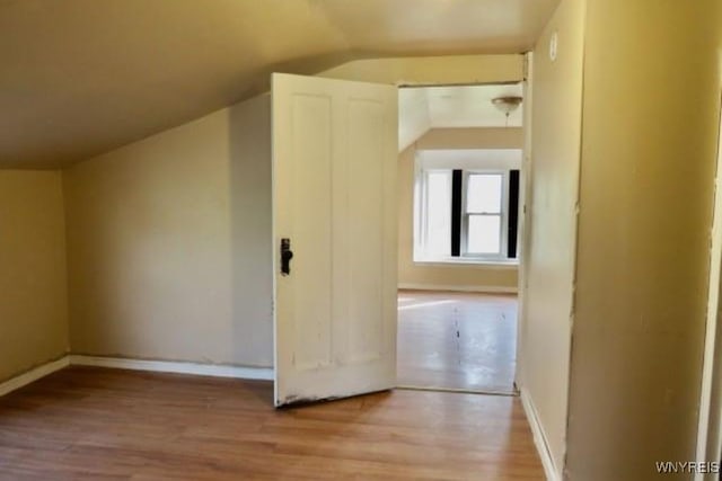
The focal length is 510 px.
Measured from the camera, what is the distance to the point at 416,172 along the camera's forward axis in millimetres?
6707

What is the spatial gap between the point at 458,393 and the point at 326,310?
1.00 metres

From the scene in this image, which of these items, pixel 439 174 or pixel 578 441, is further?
pixel 439 174

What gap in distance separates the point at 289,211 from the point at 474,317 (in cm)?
303

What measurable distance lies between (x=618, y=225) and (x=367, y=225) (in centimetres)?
153

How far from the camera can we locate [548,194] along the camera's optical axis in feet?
8.13

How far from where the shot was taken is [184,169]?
3434 millimetres

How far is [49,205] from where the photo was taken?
353 centimetres

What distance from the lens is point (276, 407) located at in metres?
2.99

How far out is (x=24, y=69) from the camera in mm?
1996

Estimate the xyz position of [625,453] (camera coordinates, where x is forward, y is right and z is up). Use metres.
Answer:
(1.90, 0.98, -0.79)

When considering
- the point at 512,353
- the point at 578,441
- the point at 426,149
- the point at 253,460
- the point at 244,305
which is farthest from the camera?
the point at 426,149

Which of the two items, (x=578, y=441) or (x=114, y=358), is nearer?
(x=578, y=441)

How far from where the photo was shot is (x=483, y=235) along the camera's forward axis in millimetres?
6867

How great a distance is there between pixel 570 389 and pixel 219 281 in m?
2.32

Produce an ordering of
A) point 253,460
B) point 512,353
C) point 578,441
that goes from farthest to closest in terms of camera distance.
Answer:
1. point 512,353
2. point 253,460
3. point 578,441

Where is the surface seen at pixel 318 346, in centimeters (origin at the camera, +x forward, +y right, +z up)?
(306, -25, -63)

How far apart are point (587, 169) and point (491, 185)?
4.98 metres

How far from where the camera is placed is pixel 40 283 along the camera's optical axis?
3.47m

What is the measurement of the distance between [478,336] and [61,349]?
332 cm

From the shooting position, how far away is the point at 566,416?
6.70ft

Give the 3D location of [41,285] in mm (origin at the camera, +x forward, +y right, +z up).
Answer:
(3482, -2165, -306)

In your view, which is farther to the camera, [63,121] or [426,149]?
[426,149]
